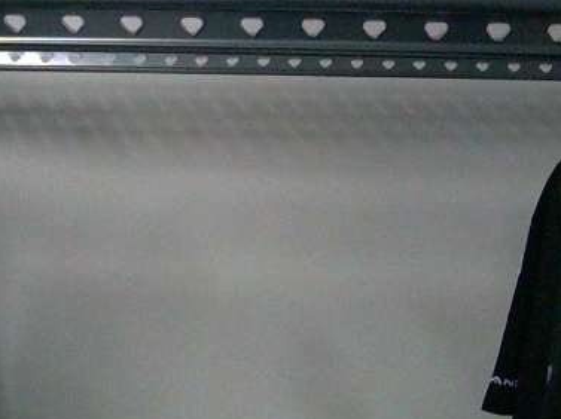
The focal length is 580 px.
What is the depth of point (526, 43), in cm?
52.5
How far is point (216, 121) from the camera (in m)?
1.234
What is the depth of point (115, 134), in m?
1.290
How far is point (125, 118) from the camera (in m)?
1.263
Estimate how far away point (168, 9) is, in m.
0.502
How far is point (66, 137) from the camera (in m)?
1.260
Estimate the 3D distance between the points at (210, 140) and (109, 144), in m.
0.227
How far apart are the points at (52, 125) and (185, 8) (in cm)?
84.8
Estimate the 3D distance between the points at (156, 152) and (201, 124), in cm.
11.7
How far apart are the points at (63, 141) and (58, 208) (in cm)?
30.6
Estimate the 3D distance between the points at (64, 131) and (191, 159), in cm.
31.0
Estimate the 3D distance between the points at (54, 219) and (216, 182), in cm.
64.4
